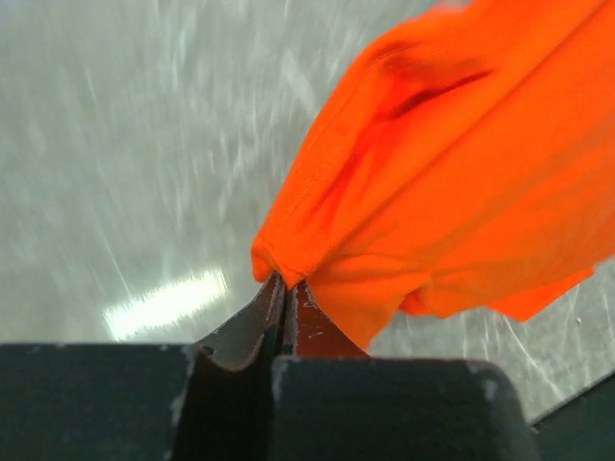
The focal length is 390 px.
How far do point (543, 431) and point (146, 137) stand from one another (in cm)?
57.8

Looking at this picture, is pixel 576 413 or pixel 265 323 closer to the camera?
pixel 265 323

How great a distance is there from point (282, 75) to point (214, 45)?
0.307 ft

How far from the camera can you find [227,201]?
0.46m

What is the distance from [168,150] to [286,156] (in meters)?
0.14

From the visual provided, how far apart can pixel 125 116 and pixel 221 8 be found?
193 millimetres

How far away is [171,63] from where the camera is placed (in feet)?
1.58

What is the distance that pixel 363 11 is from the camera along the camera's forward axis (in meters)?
0.55

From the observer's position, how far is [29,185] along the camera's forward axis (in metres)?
0.42

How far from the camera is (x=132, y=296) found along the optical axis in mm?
414

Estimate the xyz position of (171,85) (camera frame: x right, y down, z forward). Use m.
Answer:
(-0.165, -0.175, 0.474)

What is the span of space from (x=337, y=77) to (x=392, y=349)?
1.144 ft

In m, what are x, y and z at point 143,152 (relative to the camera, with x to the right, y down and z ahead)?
(-0.189, -0.090, 0.451)

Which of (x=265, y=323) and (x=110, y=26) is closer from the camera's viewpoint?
(x=265, y=323)

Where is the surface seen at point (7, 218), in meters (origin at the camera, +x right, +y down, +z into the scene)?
(-0.317, -0.013, 0.410)

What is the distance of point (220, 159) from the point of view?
1.524 ft

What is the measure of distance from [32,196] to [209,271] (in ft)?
0.68

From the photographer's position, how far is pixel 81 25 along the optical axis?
47.2 centimetres

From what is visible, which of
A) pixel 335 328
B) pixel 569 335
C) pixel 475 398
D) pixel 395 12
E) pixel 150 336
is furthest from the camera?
pixel 395 12

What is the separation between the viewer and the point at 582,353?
1.606ft

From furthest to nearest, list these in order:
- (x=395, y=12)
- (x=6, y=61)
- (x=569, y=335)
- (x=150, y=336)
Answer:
(x=395, y=12) → (x=569, y=335) → (x=6, y=61) → (x=150, y=336)

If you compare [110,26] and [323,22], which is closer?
[110,26]

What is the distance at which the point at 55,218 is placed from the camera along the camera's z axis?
1.372ft
